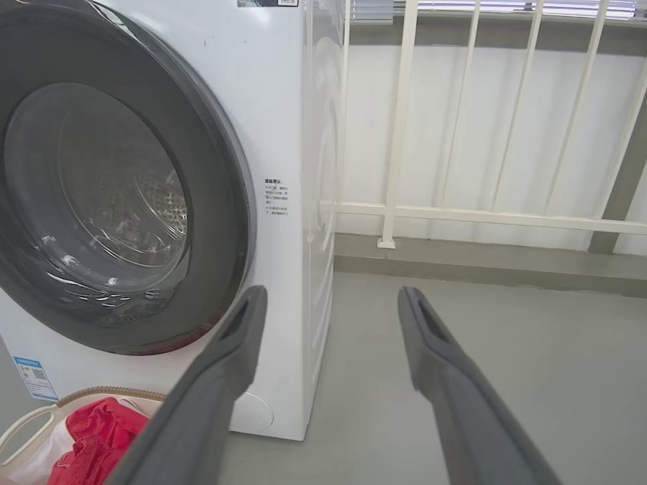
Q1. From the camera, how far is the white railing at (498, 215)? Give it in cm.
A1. Looks like 120.0 cm.

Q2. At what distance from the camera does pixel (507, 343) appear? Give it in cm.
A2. That's 90.0 cm.

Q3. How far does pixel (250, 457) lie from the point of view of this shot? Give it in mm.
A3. About 573 mm.

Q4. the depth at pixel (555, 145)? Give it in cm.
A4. 115.5 cm, roughly.

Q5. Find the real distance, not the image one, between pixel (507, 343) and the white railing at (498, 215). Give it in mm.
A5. I'd say 496 mm.

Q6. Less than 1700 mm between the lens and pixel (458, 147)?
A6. yes

